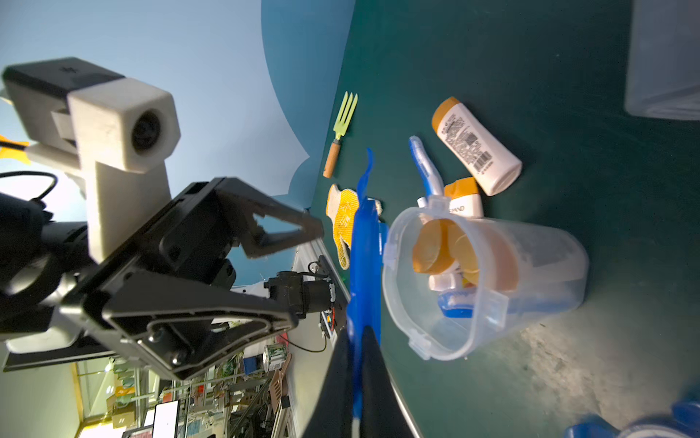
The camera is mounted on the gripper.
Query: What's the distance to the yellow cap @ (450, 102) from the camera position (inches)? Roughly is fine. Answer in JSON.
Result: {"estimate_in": 11}
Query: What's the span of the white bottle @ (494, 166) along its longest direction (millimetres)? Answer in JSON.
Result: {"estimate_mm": 118}
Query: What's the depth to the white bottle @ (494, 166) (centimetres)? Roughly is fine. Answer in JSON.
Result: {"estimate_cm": 23}
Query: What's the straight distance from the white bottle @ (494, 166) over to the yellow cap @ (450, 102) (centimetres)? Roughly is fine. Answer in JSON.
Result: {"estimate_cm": 10}
